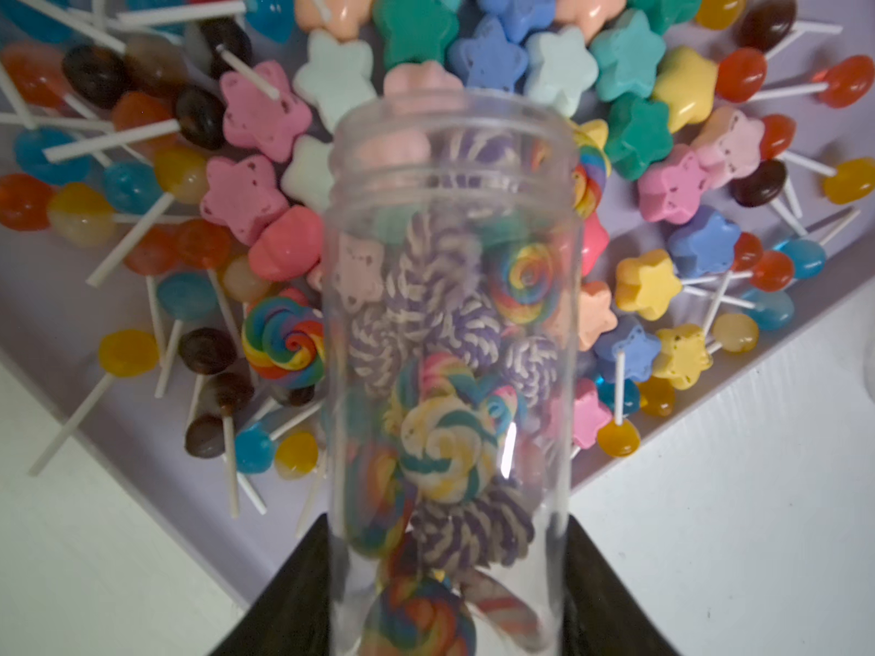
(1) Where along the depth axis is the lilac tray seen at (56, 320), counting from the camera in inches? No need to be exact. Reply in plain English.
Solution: The lilac tray seen at (56, 320) sits about 5 inches away.
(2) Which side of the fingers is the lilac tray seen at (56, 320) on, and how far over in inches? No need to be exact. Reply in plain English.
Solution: From here, 5 inches left.
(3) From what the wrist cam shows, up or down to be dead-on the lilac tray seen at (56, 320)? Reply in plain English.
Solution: Move up in the image.
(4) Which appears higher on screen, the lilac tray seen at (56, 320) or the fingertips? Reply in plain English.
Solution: The lilac tray seen at (56, 320) is higher in the picture.
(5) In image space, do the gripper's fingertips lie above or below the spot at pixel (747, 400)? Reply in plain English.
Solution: In the image, the gripper's fingertips are below the spot at pixel (747, 400).
